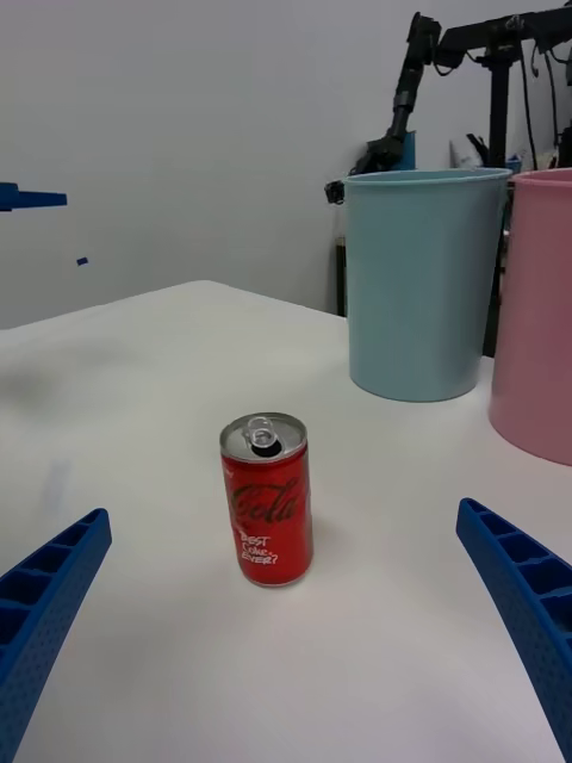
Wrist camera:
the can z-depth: 26.4 cm
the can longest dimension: 11.0 cm
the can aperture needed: 5.0 cm
